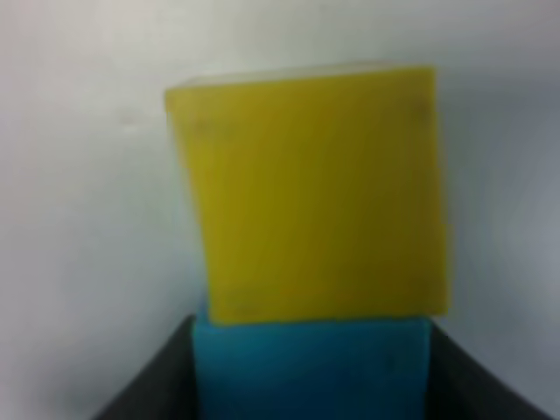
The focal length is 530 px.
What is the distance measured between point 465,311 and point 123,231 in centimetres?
8.8

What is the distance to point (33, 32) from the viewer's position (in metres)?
0.113

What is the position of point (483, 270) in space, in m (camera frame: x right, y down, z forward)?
(0.051, 0.015, 0.136)

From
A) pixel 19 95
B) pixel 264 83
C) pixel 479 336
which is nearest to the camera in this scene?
pixel 264 83

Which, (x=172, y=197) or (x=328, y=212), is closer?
(x=328, y=212)

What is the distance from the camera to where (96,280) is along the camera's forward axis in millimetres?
129

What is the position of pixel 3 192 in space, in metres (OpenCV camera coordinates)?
(-0.063, -0.004, 0.122)

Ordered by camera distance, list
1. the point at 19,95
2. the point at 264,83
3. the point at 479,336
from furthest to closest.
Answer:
the point at 479,336
the point at 19,95
the point at 264,83

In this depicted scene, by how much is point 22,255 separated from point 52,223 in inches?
0.42

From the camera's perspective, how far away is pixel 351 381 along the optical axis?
0.336ft

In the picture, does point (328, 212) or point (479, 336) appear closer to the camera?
point (328, 212)

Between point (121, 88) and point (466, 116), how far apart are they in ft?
0.260

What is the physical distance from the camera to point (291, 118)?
9.2 centimetres

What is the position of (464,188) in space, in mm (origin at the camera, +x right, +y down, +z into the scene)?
(44, -5, 130)

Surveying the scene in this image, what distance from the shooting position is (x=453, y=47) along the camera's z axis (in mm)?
122

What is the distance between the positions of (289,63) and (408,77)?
0.036 meters

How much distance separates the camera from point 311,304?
10.0 centimetres

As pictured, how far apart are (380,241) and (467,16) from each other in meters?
0.059

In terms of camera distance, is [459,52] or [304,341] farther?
[459,52]

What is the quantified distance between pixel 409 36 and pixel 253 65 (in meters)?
0.036

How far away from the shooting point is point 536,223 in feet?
0.440

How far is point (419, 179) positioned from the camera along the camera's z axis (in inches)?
3.82

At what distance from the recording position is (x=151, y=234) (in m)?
0.127
